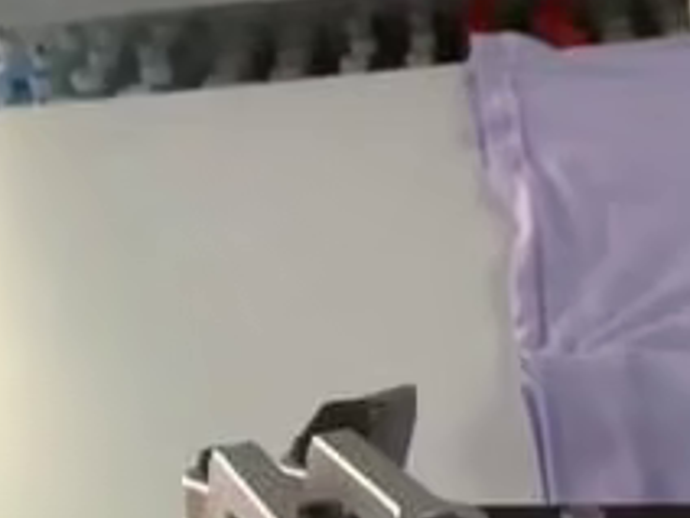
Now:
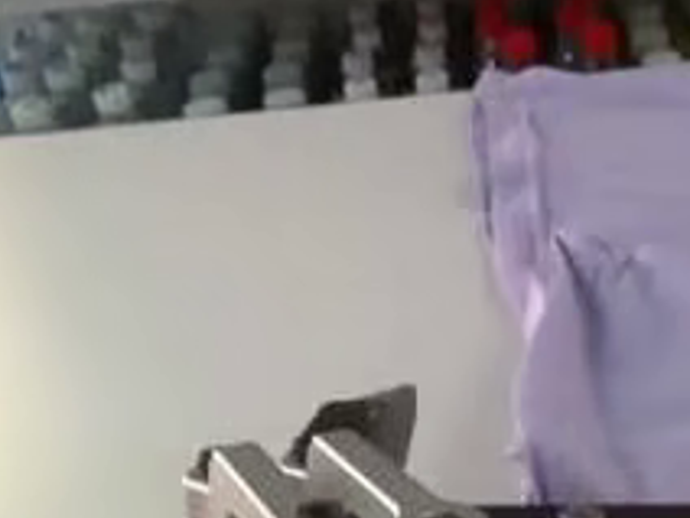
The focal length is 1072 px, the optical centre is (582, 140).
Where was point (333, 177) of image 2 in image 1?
[357, 124]
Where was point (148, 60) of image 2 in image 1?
[164, 64]
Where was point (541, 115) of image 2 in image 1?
[525, 83]
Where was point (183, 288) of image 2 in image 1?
[249, 197]
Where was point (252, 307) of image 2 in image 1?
[302, 208]
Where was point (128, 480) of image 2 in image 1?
[225, 310]
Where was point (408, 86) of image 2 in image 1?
hidden
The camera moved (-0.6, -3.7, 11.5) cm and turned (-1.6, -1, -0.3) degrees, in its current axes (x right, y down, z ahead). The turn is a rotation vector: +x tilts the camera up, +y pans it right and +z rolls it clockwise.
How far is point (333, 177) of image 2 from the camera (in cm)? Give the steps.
Same point in image 1: (357, 124)
Lens distortion: small
With the camera's turn undone = (357, 124) rotated by (1.6, 1, 0.3) degrees = (376, 93)
Parallax in y = 93 − 177 = -84 px
Pixels from centre = 93 − 140 = -47 px
Depth = (focal length × move down − pixels from centre × move ahead) ÷ parallax = (1072 × (-3.7) − (-47) × 11.5) ÷ (-84) = (-3966.4 − (-540.5)) ÷ (-84) = -3425.9 ÷ (-84) = 40.8 cm
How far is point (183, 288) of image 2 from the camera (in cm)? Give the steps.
Same point in image 1: (249, 197)
Lens distortion: small
With the camera's turn undone = (249, 197) rotated by (1.6, 1, 0.3) degrees = (270, 165)
Parallax in y = 165 − 288 = -123 px
Pixels from centre = 165 − 140 = 25 px
Depth = (focal length × move down − pixels from centre × move ahead) ÷ parallax = (1072 × (-3.7) − 25 × 11.5) ÷ (-123) = (-3966.4 − 287.5) ÷ (-123) = -4253.9 ÷ (-123) = 34.6 cm
